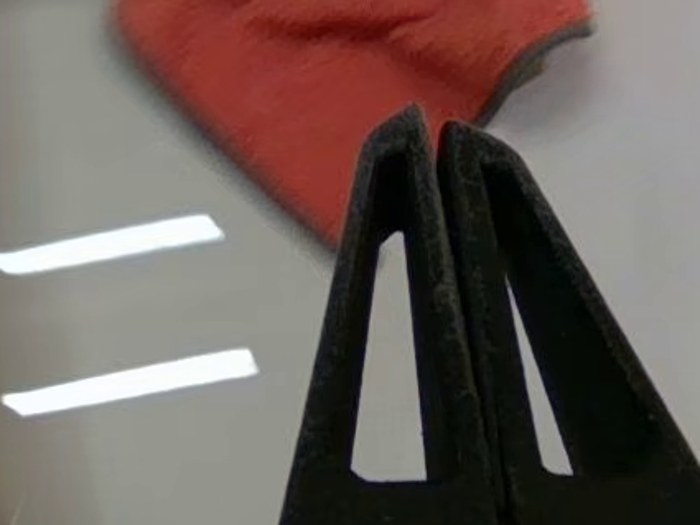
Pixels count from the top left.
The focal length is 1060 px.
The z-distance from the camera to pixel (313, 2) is 30 centimeters.
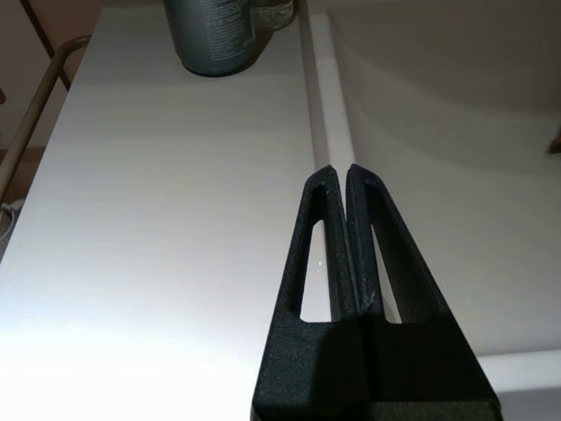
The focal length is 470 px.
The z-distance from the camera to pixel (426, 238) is 36 centimeters.
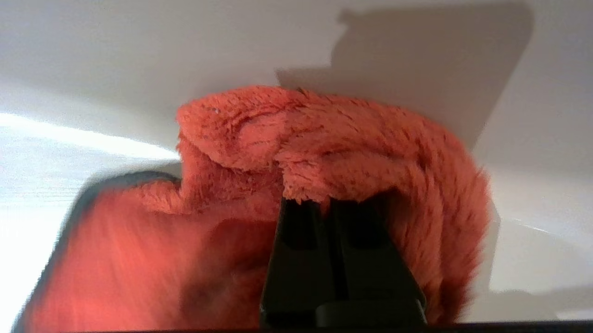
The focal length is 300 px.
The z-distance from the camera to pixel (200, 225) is 12 centimeters.
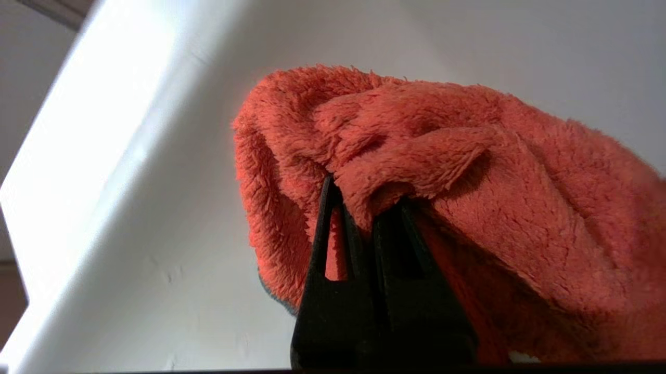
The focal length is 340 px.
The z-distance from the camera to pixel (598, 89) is 11 centimeters.
